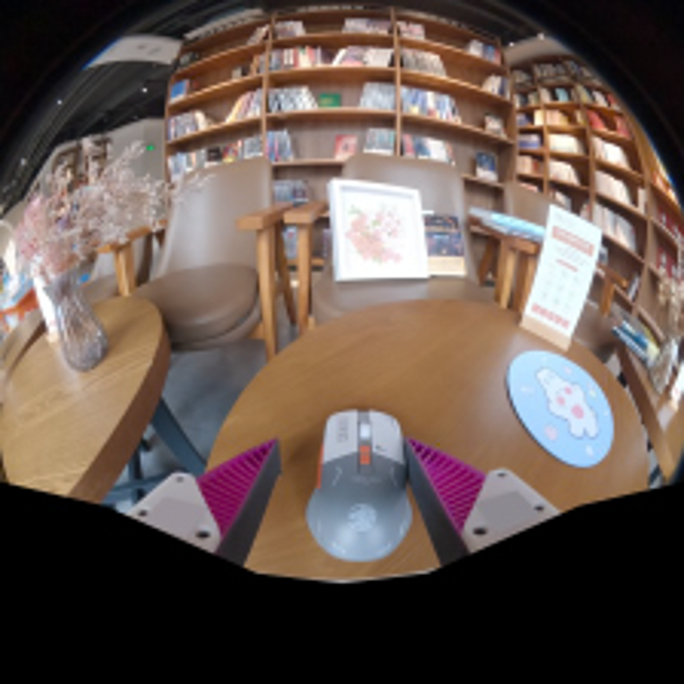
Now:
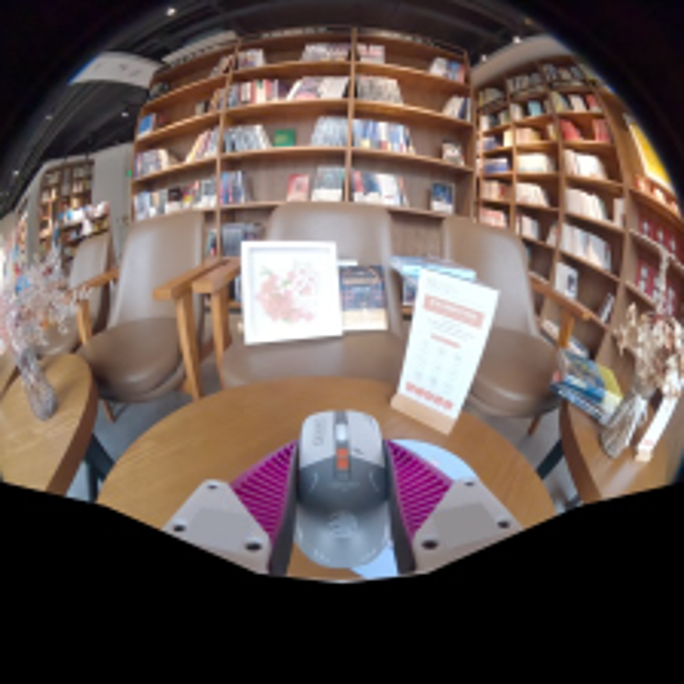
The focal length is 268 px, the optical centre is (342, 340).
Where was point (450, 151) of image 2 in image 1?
[491, 123]
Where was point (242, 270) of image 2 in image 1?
[332, 207]
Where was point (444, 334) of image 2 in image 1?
[567, 259]
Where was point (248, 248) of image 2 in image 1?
[339, 186]
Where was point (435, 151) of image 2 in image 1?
[477, 122]
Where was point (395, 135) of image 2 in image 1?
[442, 104]
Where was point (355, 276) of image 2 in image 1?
[435, 224]
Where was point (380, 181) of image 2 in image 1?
[429, 146]
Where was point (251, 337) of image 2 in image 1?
[344, 273]
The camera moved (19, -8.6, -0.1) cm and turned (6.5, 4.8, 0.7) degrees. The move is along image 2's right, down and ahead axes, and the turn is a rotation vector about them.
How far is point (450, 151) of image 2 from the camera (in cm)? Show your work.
Same point in image 1: (491, 123)
Lens distortion: too large to triangulate
Depth by eye ≈ 138.2 cm
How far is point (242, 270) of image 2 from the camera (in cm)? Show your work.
Same point in image 1: (332, 207)
Lens distortion: too large to triangulate
Depth by eye ≈ 69.3 cm
